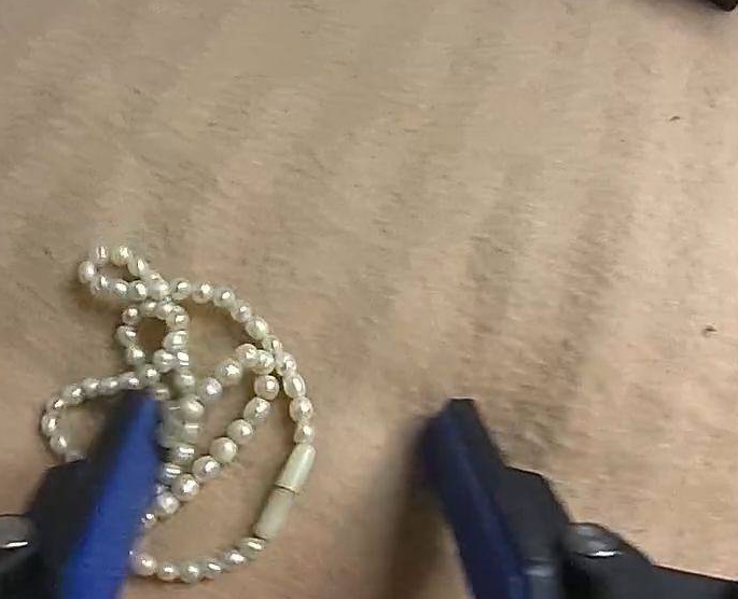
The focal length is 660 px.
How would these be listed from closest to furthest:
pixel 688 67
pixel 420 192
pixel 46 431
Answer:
pixel 46 431 < pixel 420 192 < pixel 688 67

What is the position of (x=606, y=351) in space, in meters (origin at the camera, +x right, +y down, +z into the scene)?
(0.048, 0.011, 0.128)

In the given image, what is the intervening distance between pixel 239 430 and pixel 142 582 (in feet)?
0.11

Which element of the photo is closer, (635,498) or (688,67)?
(635,498)

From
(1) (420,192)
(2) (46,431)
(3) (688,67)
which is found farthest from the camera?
(3) (688,67)

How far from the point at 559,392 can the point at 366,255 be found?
4.7 cm

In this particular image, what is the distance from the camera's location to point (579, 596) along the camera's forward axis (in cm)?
7.4

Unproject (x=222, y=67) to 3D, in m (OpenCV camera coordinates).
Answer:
(-0.033, -0.053, 0.143)

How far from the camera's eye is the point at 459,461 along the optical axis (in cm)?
10.2

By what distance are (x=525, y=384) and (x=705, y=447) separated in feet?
0.14

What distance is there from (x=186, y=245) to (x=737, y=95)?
0.497ft

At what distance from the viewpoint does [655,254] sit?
0.14 meters

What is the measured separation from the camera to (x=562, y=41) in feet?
0.52

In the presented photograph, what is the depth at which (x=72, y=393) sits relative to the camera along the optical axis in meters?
0.11

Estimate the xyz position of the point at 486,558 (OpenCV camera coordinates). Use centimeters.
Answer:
(1.7, 3.6, 8.6)

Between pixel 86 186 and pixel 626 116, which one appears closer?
pixel 86 186

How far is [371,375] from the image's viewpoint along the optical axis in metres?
0.12

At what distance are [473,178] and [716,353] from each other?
0.07 meters

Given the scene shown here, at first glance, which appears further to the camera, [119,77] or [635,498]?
[119,77]

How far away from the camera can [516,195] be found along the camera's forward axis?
13.9 centimetres

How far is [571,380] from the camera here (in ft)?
0.41

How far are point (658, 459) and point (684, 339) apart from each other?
0.087 feet

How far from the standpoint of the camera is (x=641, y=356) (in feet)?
0.42
